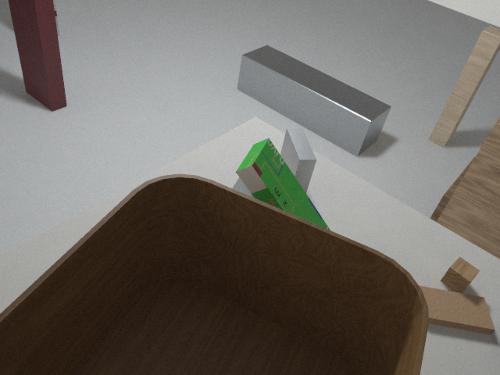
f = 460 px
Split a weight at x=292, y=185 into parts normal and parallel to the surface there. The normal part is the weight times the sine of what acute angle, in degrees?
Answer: 45
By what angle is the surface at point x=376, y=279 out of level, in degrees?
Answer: 90
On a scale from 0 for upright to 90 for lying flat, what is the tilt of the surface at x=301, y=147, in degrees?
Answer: 90
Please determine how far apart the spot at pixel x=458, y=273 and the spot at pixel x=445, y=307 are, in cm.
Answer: 5.7
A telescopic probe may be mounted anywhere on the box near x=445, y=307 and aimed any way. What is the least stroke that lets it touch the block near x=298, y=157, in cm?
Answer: 23.1
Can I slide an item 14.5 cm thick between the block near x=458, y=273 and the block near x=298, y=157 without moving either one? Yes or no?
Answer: yes
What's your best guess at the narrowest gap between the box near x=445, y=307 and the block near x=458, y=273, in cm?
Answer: 0.5
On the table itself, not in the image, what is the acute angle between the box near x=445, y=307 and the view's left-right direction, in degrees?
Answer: 6
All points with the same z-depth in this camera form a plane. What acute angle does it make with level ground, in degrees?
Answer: 49
